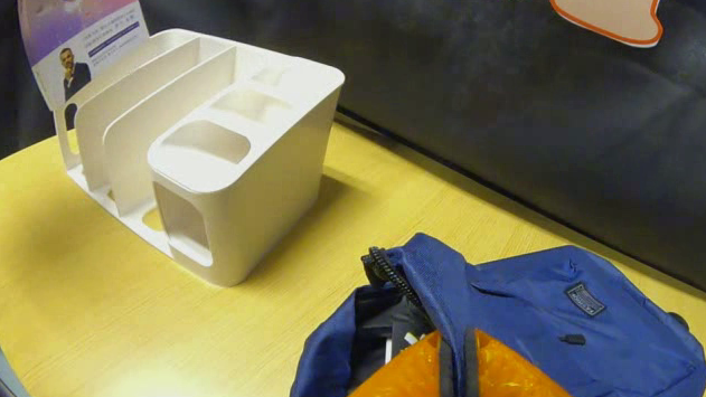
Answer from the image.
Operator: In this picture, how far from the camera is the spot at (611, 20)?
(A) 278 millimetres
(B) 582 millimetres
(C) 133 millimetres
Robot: (A) 278 millimetres
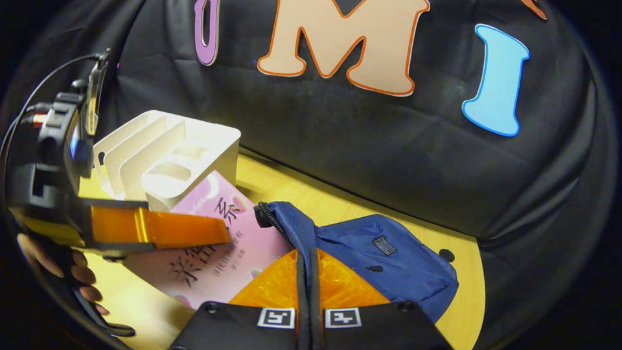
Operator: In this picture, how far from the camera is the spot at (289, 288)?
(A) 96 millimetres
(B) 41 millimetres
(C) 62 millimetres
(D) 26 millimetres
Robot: (A) 96 millimetres
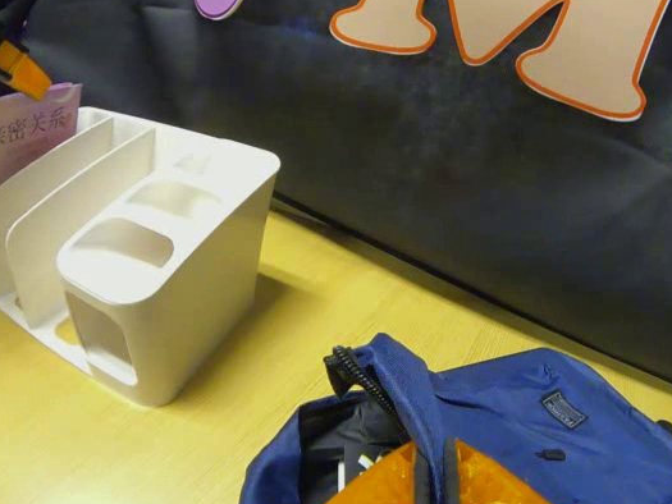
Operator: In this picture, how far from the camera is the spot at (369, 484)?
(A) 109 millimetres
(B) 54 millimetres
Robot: (A) 109 millimetres
